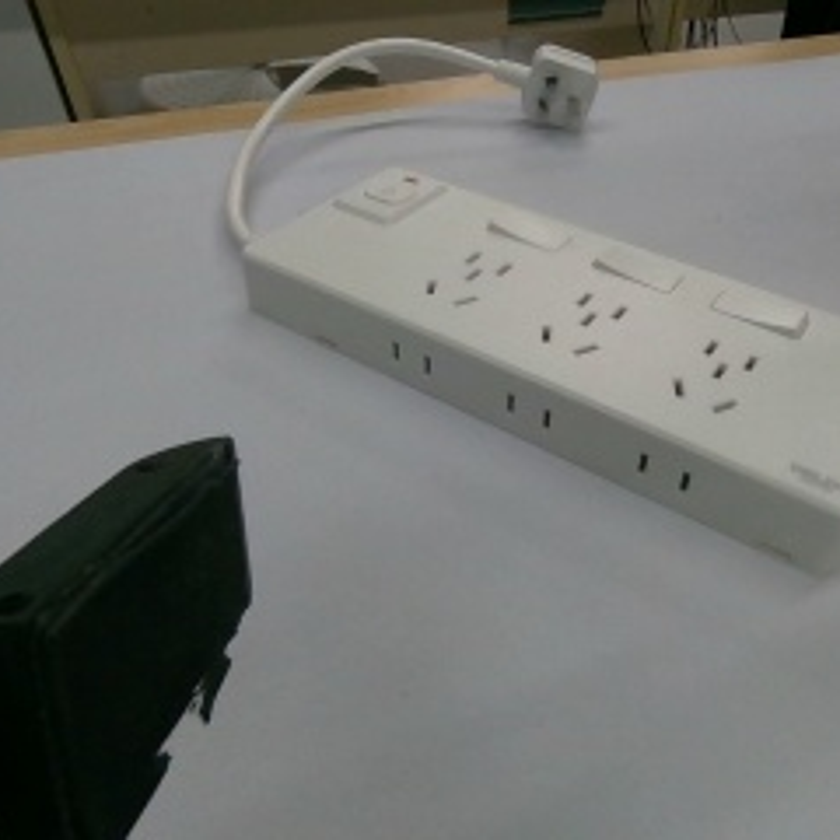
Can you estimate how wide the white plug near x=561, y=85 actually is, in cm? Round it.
3 centimeters

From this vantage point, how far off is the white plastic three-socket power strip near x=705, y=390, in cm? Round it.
22 centimeters

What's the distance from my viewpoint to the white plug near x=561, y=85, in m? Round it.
0.39 meters

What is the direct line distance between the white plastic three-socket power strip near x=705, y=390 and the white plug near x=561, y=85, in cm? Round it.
24 centimeters

